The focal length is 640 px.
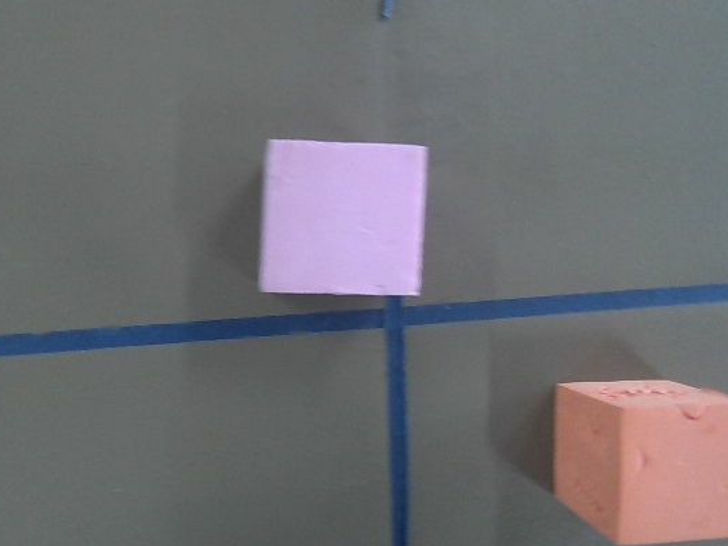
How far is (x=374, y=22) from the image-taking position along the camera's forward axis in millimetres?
293

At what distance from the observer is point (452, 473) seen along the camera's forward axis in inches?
12.10

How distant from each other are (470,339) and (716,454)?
0.360 feet

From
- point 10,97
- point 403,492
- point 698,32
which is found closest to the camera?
point 10,97

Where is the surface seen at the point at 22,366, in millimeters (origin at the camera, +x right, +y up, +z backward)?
(-145, -40, -266)

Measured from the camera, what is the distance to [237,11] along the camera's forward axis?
281 millimetres

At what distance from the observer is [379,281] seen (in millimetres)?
238

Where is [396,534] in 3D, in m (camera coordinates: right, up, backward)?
(0.015, -0.124, -0.302)

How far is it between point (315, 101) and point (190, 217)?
0.076 metres

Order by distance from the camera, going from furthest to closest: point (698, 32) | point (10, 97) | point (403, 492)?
point (698, 32)
point (403, 492)
point (10, 97)

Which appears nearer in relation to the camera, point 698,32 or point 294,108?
point 294,108

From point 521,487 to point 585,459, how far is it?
0.041m

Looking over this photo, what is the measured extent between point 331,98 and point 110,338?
0.144 metres

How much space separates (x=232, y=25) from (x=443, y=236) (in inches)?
5.24

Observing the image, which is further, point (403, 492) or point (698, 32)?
point (698, 32)

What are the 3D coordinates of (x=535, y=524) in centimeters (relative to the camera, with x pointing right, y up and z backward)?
(8.4, -12.4, -31.6)

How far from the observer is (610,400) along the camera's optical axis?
27.3 centimetres

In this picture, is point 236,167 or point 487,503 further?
point 487,503

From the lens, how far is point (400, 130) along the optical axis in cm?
29.7

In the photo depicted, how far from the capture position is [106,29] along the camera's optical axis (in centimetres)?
27.0

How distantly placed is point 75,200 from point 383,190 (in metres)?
0.134

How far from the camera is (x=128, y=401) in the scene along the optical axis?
0.904 feet

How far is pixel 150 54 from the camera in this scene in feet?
0.899
